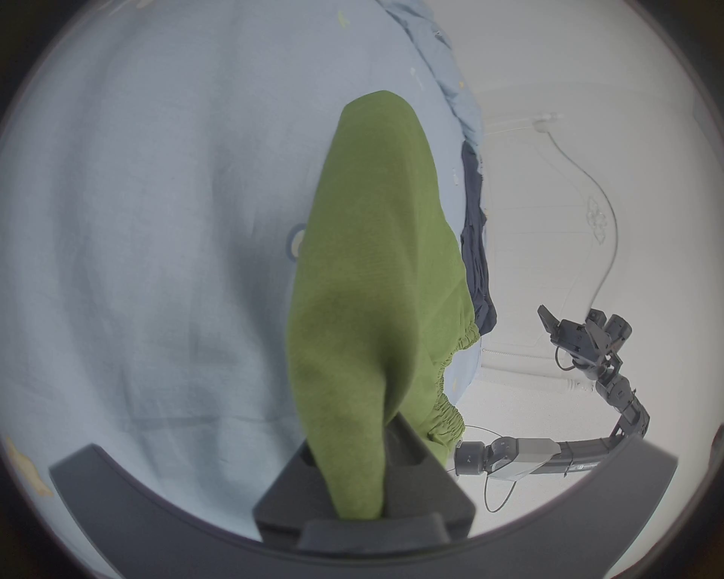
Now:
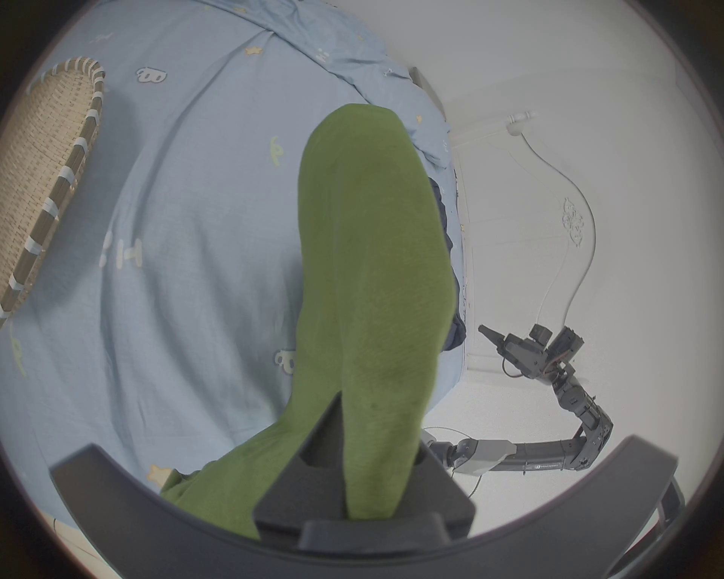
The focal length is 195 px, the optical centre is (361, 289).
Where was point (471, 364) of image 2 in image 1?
[487, 361]
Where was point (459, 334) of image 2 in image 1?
[489, 318]
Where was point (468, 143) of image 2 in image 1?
[494, 133]
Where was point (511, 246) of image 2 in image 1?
[536, 236]
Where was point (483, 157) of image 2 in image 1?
[509, 148]
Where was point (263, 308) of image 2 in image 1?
[294, 131]
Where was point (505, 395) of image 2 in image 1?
[521, 397]
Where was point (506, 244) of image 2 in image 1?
[531, 234]
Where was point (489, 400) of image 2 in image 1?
[504, 402]
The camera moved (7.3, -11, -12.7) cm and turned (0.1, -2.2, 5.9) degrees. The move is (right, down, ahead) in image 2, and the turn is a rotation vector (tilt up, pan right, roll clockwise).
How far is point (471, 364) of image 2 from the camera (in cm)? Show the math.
In image 1: (487, 361)
Lens distortion: too large to triangulate
Estimated depth ≈ 84.7 cm
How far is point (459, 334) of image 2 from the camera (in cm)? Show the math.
In image 1: (489, 318)
Lens distortion: too large to triangulate
Estimated depth ≈ 62.5 cm
